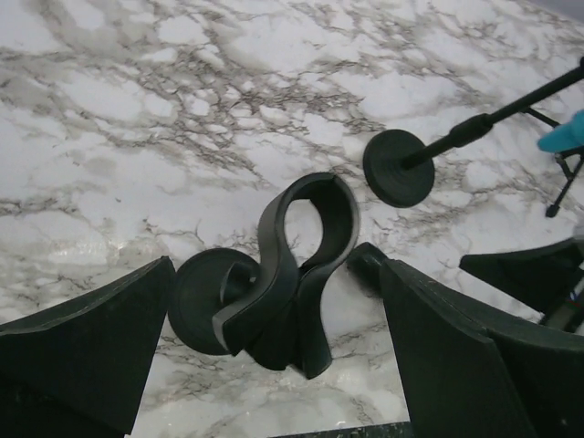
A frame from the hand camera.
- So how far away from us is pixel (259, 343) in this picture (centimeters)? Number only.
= 14.8
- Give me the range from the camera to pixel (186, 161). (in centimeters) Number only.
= 39.5
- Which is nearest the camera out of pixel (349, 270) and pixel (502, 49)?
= pixel (349, 270)
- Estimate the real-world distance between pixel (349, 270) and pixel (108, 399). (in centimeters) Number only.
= 36.3
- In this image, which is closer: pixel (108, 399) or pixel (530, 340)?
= pixel (530, 340)
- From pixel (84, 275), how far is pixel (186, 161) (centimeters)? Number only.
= 15.4
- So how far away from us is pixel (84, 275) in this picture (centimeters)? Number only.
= 34.1
